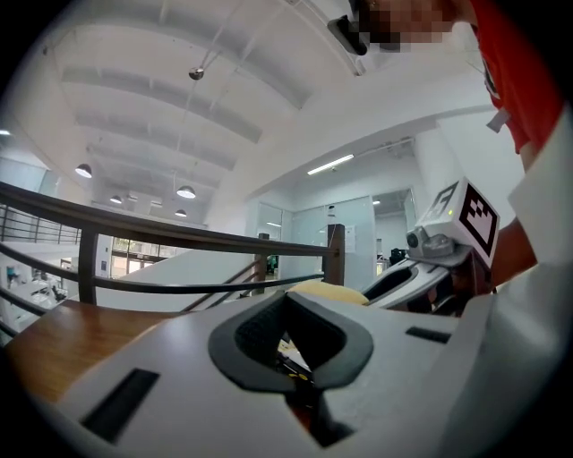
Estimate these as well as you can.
1. Report the depth difference of the spot at (209,149) with respect to the cloth seen at (327,291). Measure in metres.
The spot at (209,149) sits 3.41 m further back.
2. Give me the range from the camera to the spot at (277,252). Measure in metres.
0.75 m from the camera.
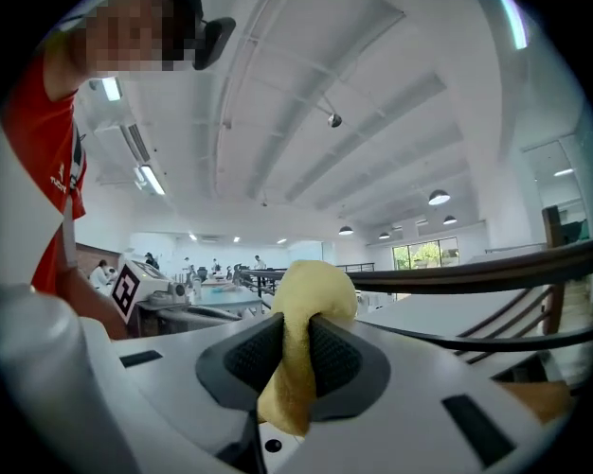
3. Report the depth difference of the spot at (396,149) with respect to the cloth seen at (311,288). Measure in metres.
The spot at (396,149) sits 2.80 m further back.
4. Give me the range from the camera to the spot at (344,262). Measure in metres.
6.21 m from the camera.
